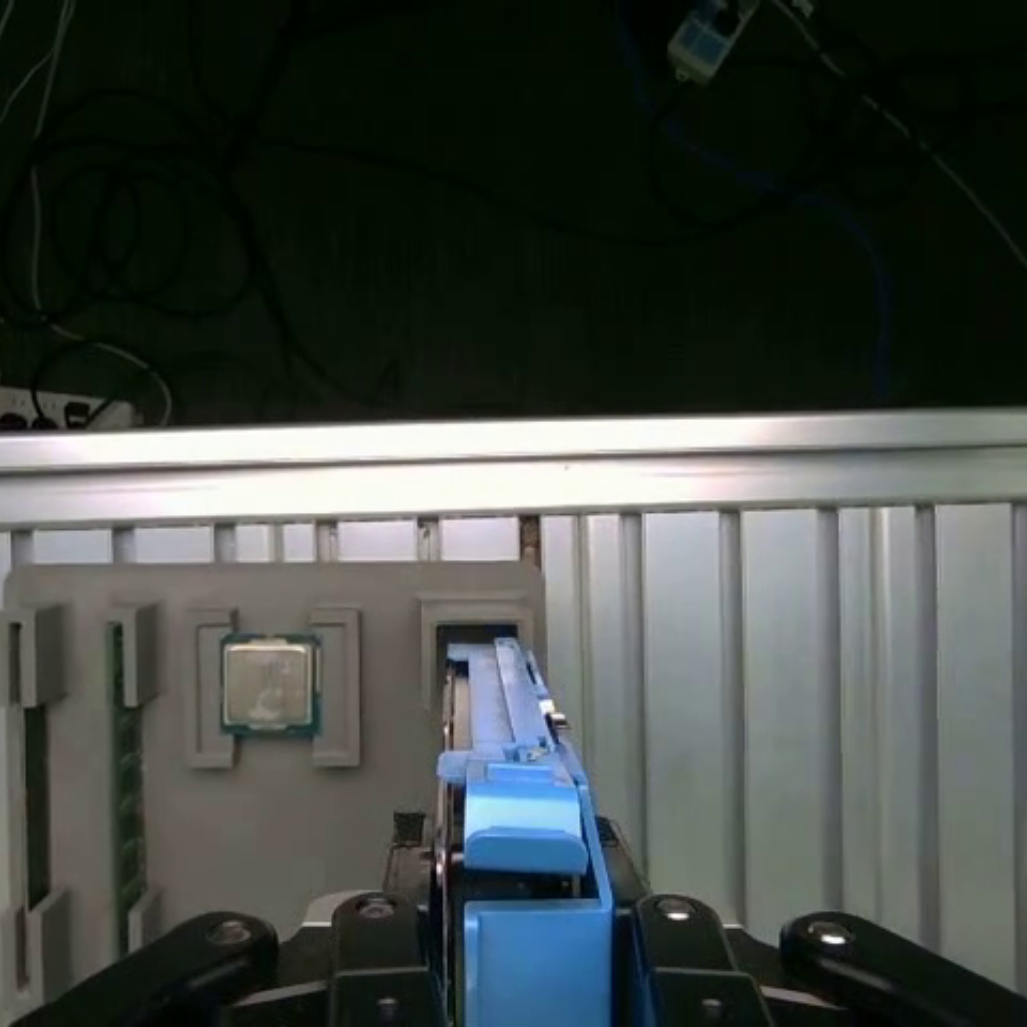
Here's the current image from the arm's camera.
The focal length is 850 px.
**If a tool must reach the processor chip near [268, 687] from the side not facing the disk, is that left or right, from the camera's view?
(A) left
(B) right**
(A) left

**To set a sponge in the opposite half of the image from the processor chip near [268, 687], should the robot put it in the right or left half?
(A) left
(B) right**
(B) right

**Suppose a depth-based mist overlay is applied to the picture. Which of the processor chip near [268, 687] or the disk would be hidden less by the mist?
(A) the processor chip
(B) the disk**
(B) the disk

